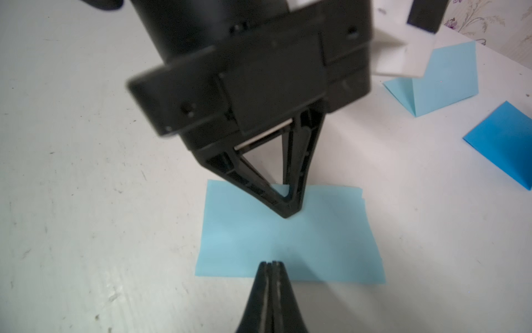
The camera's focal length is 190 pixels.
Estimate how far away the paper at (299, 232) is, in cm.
13.5
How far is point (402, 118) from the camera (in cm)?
20.5
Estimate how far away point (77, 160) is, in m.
0.143
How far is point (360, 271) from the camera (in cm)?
12.3
